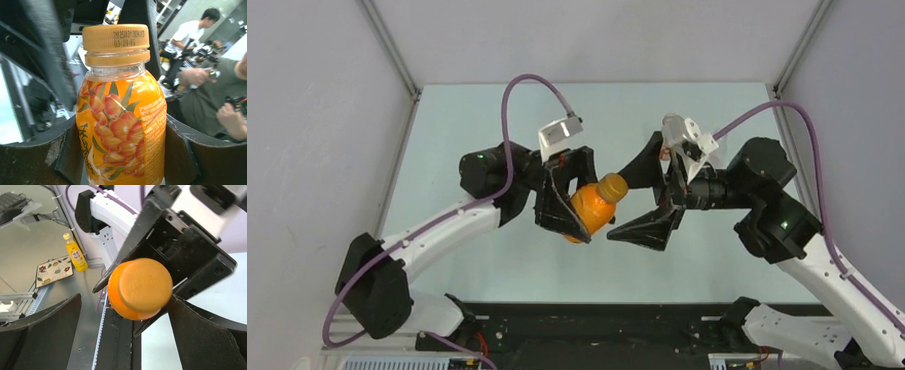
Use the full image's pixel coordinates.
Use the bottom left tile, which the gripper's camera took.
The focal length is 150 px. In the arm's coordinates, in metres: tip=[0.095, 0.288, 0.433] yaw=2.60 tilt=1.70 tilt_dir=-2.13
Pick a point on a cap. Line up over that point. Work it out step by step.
Cap: pixel (144, 286)
Spot straight below the gripper: (123, 295)
Offset right in the picture ~ 0.020 m
Offset up in the picture ~ -0.020 m (as if seen from straight overhead; perspective puts the point's pixel above the landing spot)
Picture right, in the arm's axes = (cos(yaw), sin(yaw)) = (cos(2.60), sin(2.60)) = (-0.857, 0.516)
Picture up, in the arm's axes = (-sin(yaw), cos(yaw)) = (-0.516, -0.857)
Move = offset right * picture right + offset up * picture up = 0.020 * (-0.857, 0.516) + (-0.020) * (-0.516, -0.857) = (-0.007, 0.027) m
Goal = tip + move = (0.095, 0.288) + (-0.007, 0.027) = (0.088, 0.315) m
Distance to move = sqrt((-0.007)**2 + 0.027**2) = 0.028 m
Lined up already (within 0.02 m)? 0.028 >= 0.02, so no
